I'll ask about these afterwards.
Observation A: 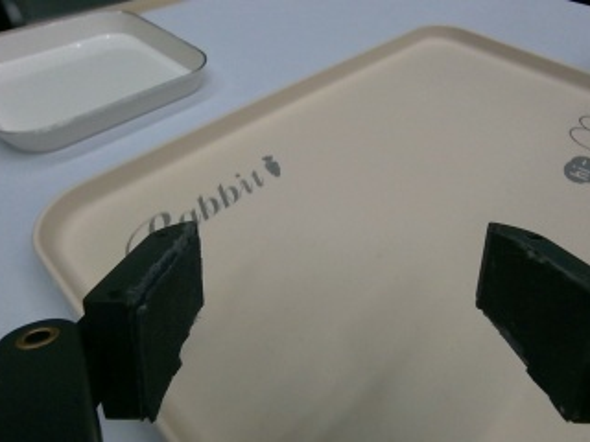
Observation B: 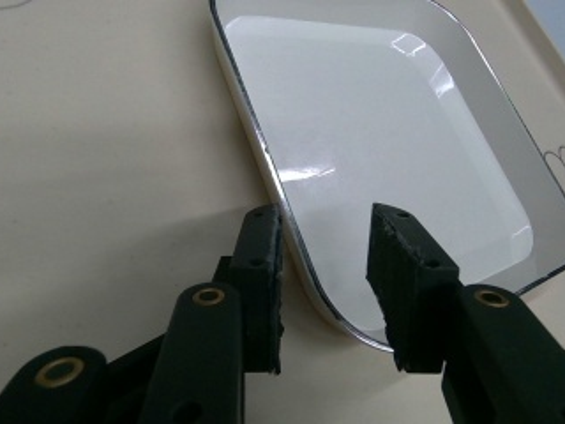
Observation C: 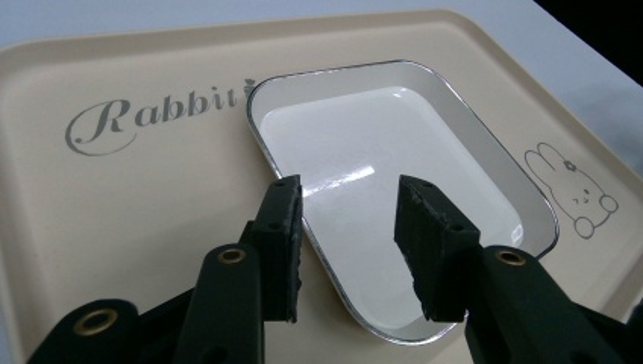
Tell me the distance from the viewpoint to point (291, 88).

19.9 centimetres

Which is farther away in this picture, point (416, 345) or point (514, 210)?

Point (514, 210)

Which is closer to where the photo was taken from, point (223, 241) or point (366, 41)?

Point (223, 241)

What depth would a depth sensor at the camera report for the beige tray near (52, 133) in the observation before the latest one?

11.3 centimetres

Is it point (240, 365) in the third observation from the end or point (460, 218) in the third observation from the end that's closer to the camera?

Point (240, 365) in the third observation from the end

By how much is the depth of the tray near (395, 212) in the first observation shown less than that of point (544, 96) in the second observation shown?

4.3 centimetres

